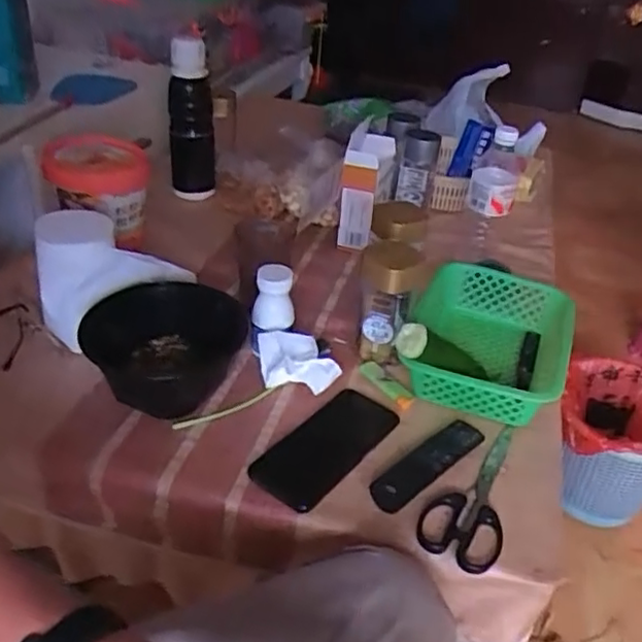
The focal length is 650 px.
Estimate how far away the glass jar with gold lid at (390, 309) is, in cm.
77.9
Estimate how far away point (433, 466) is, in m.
0.649
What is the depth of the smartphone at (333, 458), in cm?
67.4
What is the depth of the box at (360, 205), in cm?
99.5
